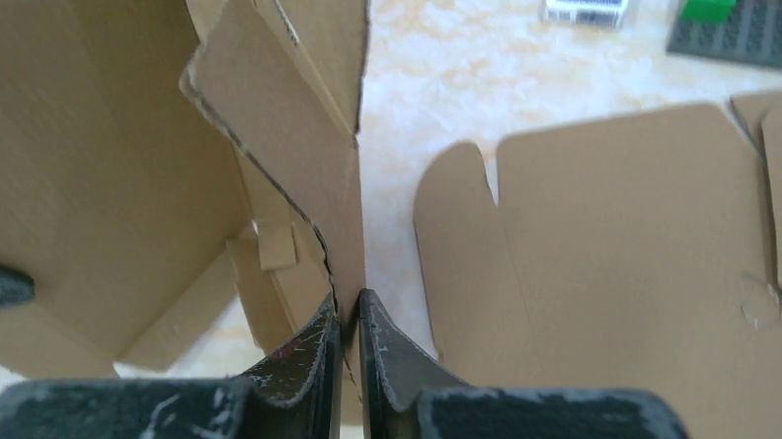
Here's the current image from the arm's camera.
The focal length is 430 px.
Right now, the cardboard seen at (599,281) is 19.5 centimetres from the gripper tips.
The box seen at (152,211) is located 13.8 centimetres from the end effector's fingertips.
